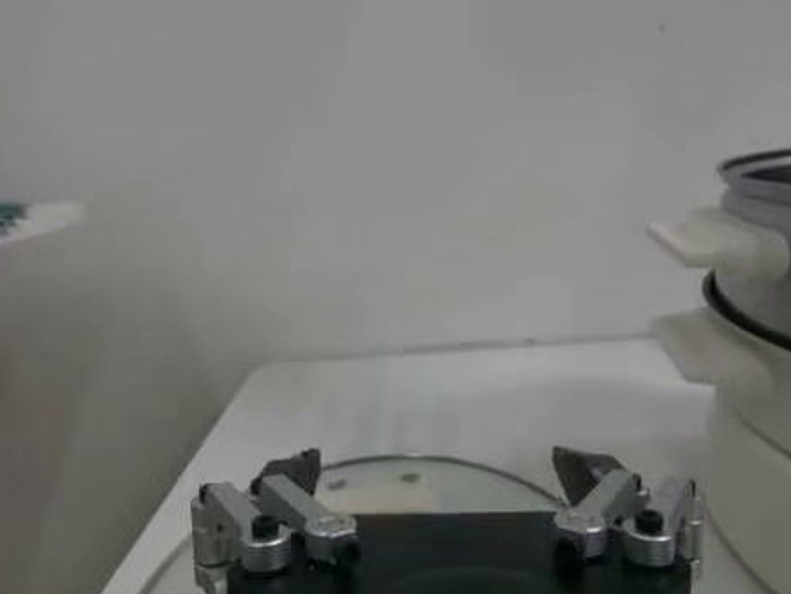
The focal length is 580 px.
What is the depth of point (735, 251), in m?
0.26
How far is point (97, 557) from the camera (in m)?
0.79
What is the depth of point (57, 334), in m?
0.68
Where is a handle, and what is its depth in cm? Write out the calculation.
Location: (714, 242)
Opposite edges: (647, 229), (789, 251)
Size in the image = √((789 − 647)² + (251 − 229)²) = 144 px
Physical size ≈ 7.1 cm
Depth = focal length × physical size / size in the image = 580 × 7.1 / 144 = 28.6 cm
